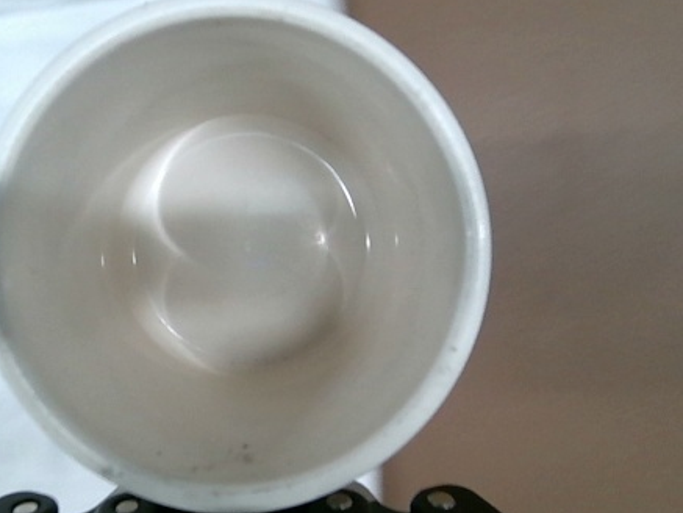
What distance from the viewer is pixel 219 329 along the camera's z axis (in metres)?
0.19

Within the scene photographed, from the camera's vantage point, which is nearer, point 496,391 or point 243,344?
point 243,344

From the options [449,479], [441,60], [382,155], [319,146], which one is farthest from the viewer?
[449,479]

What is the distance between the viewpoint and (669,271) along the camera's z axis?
1.058ft

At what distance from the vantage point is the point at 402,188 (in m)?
0.14

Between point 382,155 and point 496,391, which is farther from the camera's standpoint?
point 496,391

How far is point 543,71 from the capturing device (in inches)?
12.29

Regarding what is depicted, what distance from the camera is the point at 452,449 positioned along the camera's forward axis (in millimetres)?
332

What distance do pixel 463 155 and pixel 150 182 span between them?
10.4cm

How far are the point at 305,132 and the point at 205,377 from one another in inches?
3.03

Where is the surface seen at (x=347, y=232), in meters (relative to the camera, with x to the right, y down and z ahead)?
(0.002, -0.007, 0.186)

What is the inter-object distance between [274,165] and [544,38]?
0.20 metres

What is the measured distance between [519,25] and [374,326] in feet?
0.70

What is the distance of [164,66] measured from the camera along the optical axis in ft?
0.40

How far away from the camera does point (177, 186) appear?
0.18 meters

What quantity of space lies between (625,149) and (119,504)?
29.3cm

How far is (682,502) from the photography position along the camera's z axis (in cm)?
33.4

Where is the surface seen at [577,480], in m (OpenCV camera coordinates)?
(0.123, 0.118, 0.333)

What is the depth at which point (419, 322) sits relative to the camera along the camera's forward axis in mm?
130

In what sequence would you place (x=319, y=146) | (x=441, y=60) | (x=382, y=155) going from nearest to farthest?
1. (x=382, y=155)
2. (x=319, y=146)
3. (x=441, y=60)

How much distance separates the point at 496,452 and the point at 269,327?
0.19 m

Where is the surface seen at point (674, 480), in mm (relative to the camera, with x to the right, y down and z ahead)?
(172, 116, 333)

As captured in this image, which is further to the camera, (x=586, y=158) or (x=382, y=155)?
(x=586, y=158)
